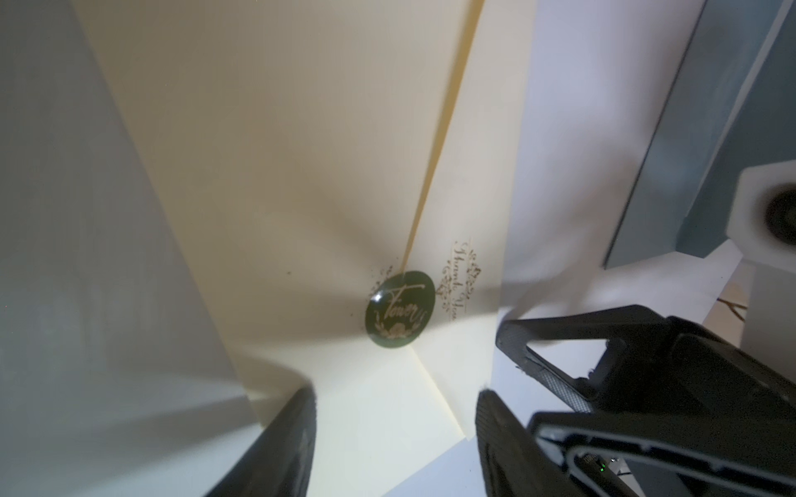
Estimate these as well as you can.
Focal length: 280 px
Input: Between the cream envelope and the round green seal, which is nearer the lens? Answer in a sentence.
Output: In the comparison between the round green seal and the cream envelope, the closer to the camera is the cream envelope.
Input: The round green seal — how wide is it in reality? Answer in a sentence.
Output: The round green seal is roughly 31 mm across.
